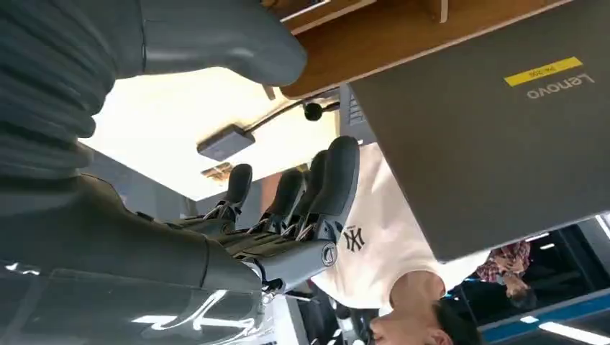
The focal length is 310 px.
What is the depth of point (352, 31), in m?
0.18
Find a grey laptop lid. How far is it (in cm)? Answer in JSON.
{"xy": [495, 136], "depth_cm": 28.7}
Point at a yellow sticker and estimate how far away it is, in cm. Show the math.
Location: (543, 71)
Opposite edges: (506, 82), (579, 60)
Span in the image = sqrt((579 - 506)^2 + (82 - 60)^2) = 76 px
Physical span: about 7.6 cm
Distance = focal length * physical span / span in the image = 310 * 7.6 / 76 = 31.0 cm
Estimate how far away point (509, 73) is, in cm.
32.2
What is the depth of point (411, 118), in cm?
31.4
